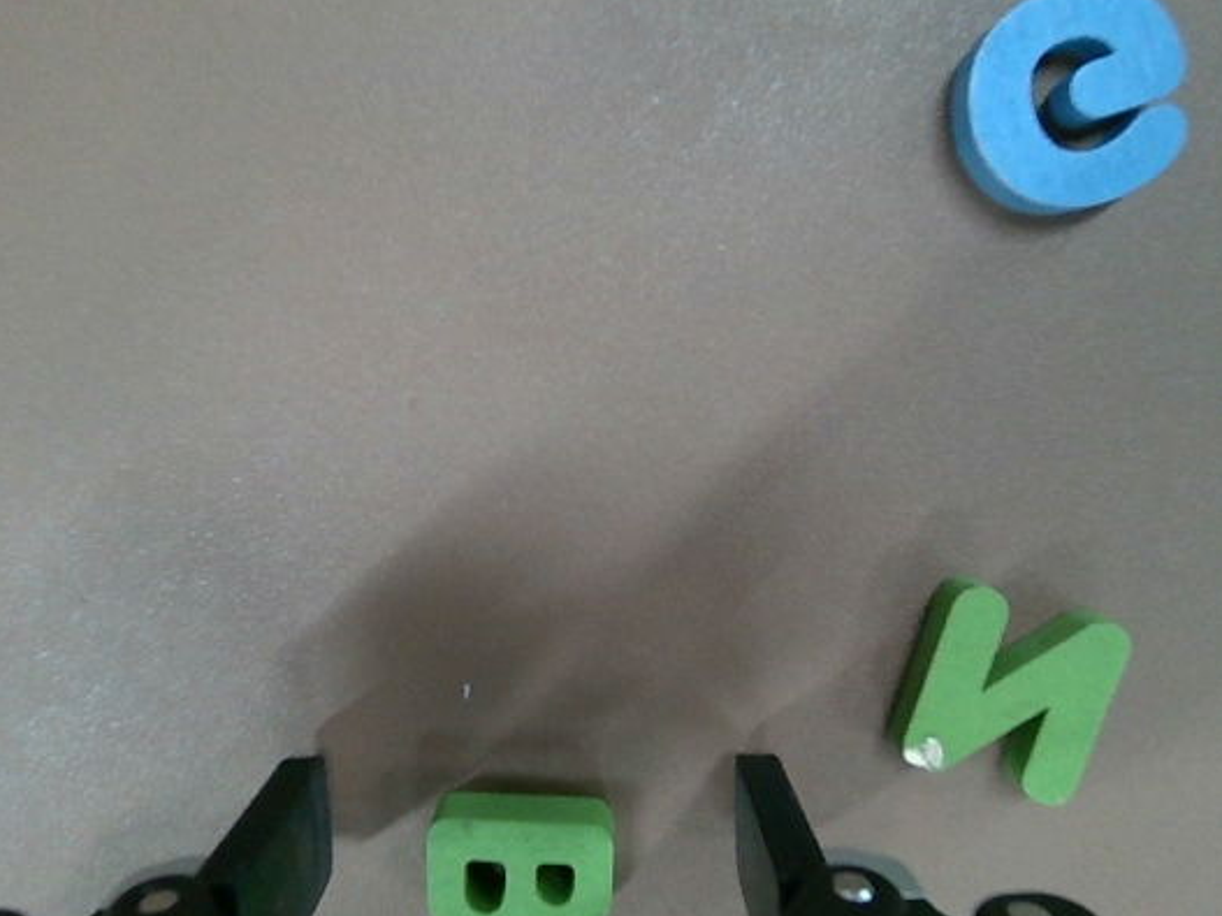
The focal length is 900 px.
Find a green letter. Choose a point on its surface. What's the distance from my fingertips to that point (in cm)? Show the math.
Where the fingertips would meet: pixel (530, 787), depth ≈ 16.4 cm
Green letter: pixel (1044, 689), depth ≈ 14.2 cm
Forward = object depth − fingertip depth = 14.2 − 16.4 = -2.2 cm
Right of the fingertips ≈ 8.3 cm
Down from the fingertips ≈ -2.3 cm
Distance = √(forward² + right² + down²) = √((-2.2)² + 8.3² + (-2.3)²) = 8.9 cm
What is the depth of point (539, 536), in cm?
14.9
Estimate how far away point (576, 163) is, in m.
0.140
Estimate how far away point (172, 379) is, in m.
0.146
